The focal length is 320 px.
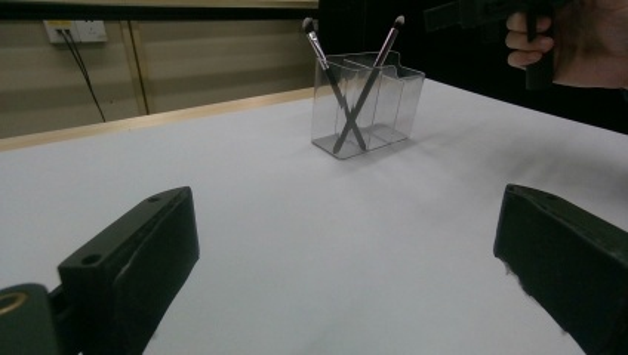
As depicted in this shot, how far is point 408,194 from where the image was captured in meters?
0.31

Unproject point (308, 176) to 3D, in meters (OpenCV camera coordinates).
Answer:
(-0.006, -0.001, 0.326)

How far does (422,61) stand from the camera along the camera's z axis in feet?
4.06

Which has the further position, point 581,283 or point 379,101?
point 379,101

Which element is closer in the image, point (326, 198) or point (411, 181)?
point (326, 198)

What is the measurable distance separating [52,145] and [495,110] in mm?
637

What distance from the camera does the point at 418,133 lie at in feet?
1.46

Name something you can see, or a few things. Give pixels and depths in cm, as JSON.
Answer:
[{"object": "crossed brushes", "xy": [326, 70], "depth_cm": 33.8}, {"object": "organizer", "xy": [393, 95], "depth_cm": 36.1}]

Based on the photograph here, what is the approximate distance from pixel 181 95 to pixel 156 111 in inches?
5.26

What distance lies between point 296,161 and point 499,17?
22.9cm

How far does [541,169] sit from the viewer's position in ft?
1.24

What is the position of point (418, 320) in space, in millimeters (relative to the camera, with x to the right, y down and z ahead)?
(63, 87, 194)

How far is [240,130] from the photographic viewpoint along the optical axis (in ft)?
1.33

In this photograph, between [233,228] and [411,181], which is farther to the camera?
[411,181]

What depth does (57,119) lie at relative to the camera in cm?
118.7

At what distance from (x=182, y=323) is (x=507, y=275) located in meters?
0.22

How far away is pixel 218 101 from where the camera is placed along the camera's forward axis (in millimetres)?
1595

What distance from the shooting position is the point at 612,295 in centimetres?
6.3
